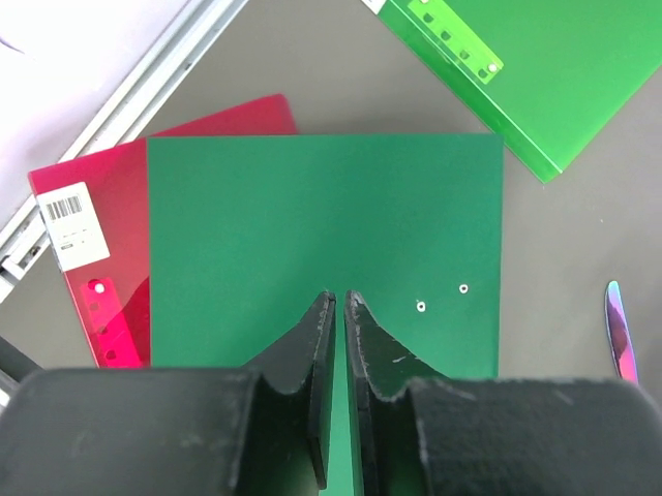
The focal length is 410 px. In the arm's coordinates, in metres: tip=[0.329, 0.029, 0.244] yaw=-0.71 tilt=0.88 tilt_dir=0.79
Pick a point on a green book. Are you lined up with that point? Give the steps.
Green book: pixel (263, 222)
Going straight down, the gripper lands at: (325, 274)
Gap right in the image ≈ -0.049 m
Gap up in the image ≈ 0.041 m
Image right, in the arm's axes = (cos(yaw), sin(yaw)) = (cos(-0.71), sin(-0.71)) = (0.758, -0.652)
Image up, in the arm's axes = (-sin(yaw), cos(yaw)) = (0.652, 0.758)
Move = gap right * image right + gap up * image up = -0.049 * (0.758, -0.652) + 0.041 * (0.652, 0.758) = (-0.010, 0.063) m
Target = tip + move = (0.329, 0.029) + (-0.010, 0.063) = (0.319, 0.092) m
Length of the move = sqrt((-0.010)^2 + 0.063^2) = 0.064 m
Lined up (within 0.02 m)? 0.064 >= 0.02, so no
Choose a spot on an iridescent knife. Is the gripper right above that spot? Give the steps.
Iridescent knife: pixel (617, 324)
Going straight down, the gripper lands at: (325, 274)
Gap right in the image ≈ 0.283 m
Gap up in the image ≈ -0.056 m
Image right, in the arm's axes = (cos(yaw), sin(yaw)) = (cos(-0.71), sin(-0.71)) = (0.758, -0.652)
Image up, in the arm's axes = (-sin(yaw), cos(yaw)) = (0.652, 0.758)
Move = gap right * image right + gap up * image up = 0.283 * (0.758, -0.652) + (-0.056) * (0.652, 0.758) = (0.178, -0.227) m
Target = tip + move = (0.329, 0.029) + (0.178, -0.227) = (0.507, -0.198) m
Length of the move = sqrt(0.178^2 + (-0.227)^2) = 0.288 m
Lined up (within 0.02 m)? 0.288 >= 0.02, so no
